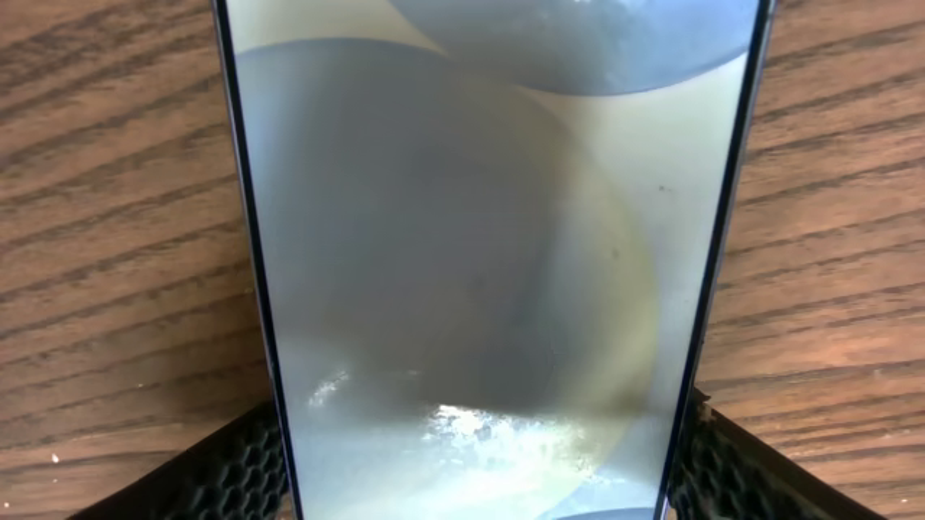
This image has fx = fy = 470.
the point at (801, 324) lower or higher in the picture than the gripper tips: Higher.
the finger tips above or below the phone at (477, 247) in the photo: Below.
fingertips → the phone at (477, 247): 4.2cm.
